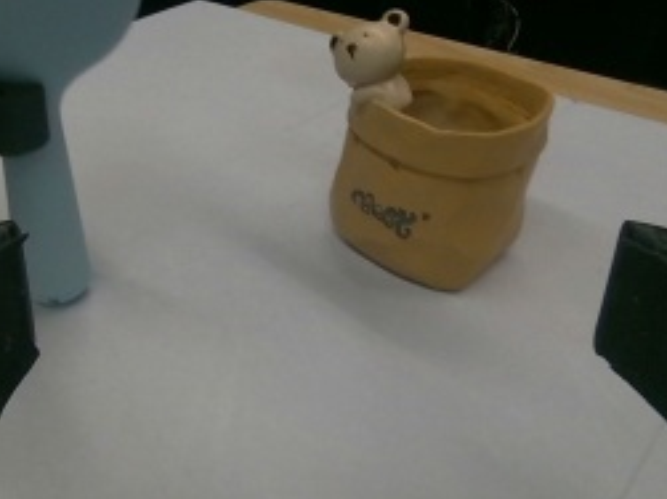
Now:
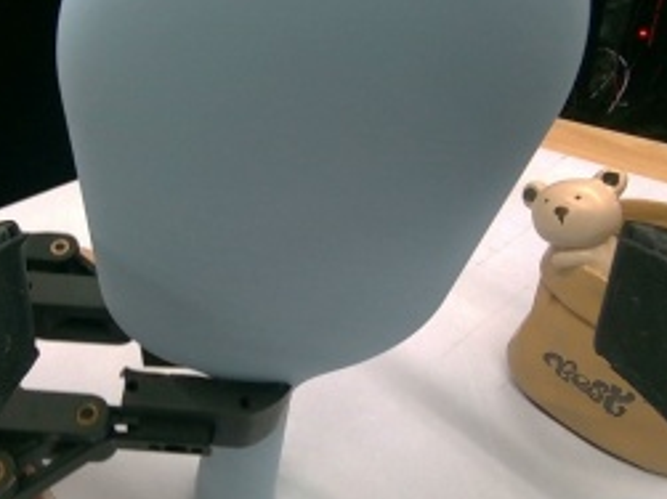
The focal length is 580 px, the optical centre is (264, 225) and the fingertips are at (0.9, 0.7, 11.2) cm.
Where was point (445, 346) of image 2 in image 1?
[280, 206]
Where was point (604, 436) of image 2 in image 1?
[396, 260]
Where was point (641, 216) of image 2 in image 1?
[439, 71]
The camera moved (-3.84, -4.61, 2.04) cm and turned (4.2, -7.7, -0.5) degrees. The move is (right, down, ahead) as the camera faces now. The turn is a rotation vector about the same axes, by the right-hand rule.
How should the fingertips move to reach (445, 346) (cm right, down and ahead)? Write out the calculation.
Same point in image 1: (280, 206)
Lens distortion: small
Without the rotation = (280, 206) rotated by (-4.2, 7.7, 0.5) degrees = (359, 249)
Shift in y = 249 − 346 = -97 px
Pixels from centre = 249 − 225 = 24 px
Depth = (focal length × move down − pixels from centre × move ahead) ÷ shift = (580 × (-4.61) − 24 × 2.04) ÷ (-97) = (-2673.8 − 48.96) ÷ (-97) = -2722.76 ÷ (-97) = 28.1 cm
Right of the camera = (x − centre x) × depth ÷ focal length = (445 − 264) × 28.1 ÷ 580 = 8.8 cm
Down from the camera = (y − centre y) × depth ÷ focal length = (346 − 225) × 28.1 ÷ 580 = 5.9 cm
Offset = (right, down, depth) − fingertips = (8.8, 5.9, 28.1) − (0.9, 0.7, 11.2) = (7.9, 5.2, 16.9) cm
Between the fingers? no
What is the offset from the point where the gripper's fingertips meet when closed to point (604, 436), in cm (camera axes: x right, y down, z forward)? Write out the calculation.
Same point in image 1: (396, 260)
Lens distortion: small
Without the rotation = (396, 260) rotated by (-4.2, 7.7, 0.5) degrees = (482, 307)
Shift in y = 307 − 436 = -129 px
Pixels from centre = 307 − 225 = 82 px
Depth = (focal length × move down − pixels from centre × move ahead) ÷ shift = (580 × (-4.61) − 82 × 2.04) ÷ (-129) = (-2673.8 − 167.28) ÷ (-129) = -2841.08 ÷ (-129) = 22.0 cm
Right of the camera = (x − centre x) × depth ÷ focal length = (604 − 264) × 22.0 ÷ 580 = 12.9 cm
Down from the camera = (y − centre y) × depth ÷ focal length = (436 − 225) × 22.0 ÷ 580 = 8.0 cm
Offset = (right, down, depth) − fingertips = (12.9, 8.0, 22.0) − (0.9, 0.7, 11.2) = (12.0, 7.3, 10.8) cm
Between the fingers? no
